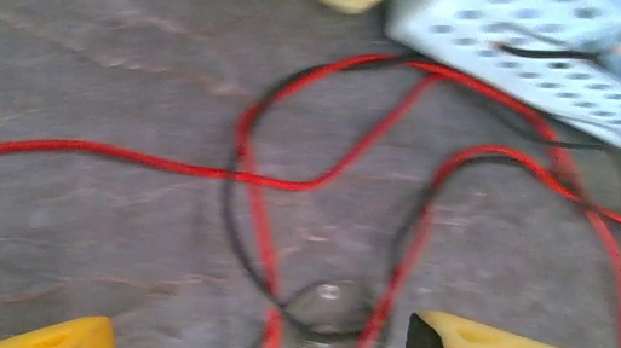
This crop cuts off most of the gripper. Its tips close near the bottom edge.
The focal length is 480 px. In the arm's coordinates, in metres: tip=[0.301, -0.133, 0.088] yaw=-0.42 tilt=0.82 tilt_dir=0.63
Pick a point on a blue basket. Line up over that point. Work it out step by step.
Blue basket: pixel (527, 16)
Spot straight below the gripper: (153, 313)
Error right in the picture ≈ 0.131 m
Error up in the picture ≈ 0.113 m
Picture right, in the arm's axes = (cos(yaw), sin(yaw)) = (cos(-0.42), sin(-0.42)) = (0.913, -0.408)
Picture up, in the arm's axes = (-sin(yaw), cos(yaw)) = (0.408, 0.913)
Move = error right × picture right + error up × picture up = 0.131 × (0.913, -0.408) + 0.113 × (0.408, 0.913) = (0.166, 0.050) m
New position = tip + move = (0.301, -0.133) + (0.166, 0.050) = (0.467, -0.083) m
Distance to move = √(0.166² + 0.050²) = 0.173 m
Lined up already (within 0.02 m)? 0.173 ≥ 0.02, so no
